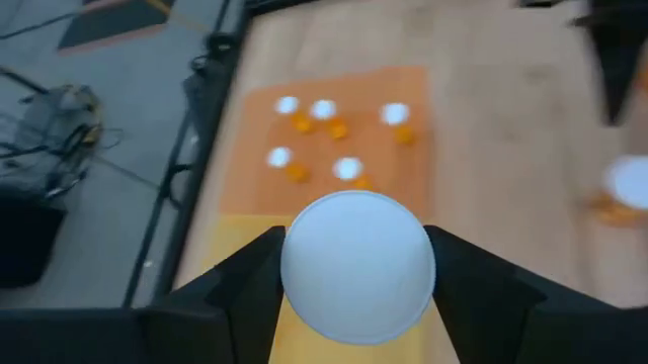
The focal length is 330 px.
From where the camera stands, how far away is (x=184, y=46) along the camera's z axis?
7.530 feet

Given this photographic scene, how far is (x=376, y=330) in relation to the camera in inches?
3.25

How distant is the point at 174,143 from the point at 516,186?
1.976m

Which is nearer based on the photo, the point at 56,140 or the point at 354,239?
the point at 354,239

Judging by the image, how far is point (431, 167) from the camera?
38.7cm

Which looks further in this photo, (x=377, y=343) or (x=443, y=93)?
(x=443, y=93)

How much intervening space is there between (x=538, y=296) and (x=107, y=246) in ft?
7.473

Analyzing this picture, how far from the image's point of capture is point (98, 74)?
2.640 metres

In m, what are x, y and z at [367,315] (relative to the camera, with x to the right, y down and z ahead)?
(0.010, 0.033, 0.083)

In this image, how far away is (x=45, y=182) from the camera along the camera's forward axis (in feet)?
7.411

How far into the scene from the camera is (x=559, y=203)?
1.056ft

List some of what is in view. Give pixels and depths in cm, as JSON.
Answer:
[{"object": "white cap", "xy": [356, 265], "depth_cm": 8.8}]

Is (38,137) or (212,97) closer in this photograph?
(212,97)

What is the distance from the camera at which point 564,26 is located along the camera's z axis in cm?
38.6

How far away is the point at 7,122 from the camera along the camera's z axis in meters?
2.510

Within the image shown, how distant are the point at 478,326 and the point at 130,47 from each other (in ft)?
10.462

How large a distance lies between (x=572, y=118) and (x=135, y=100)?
2.578 metres

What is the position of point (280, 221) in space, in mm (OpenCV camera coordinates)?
(-51, 41, 365)
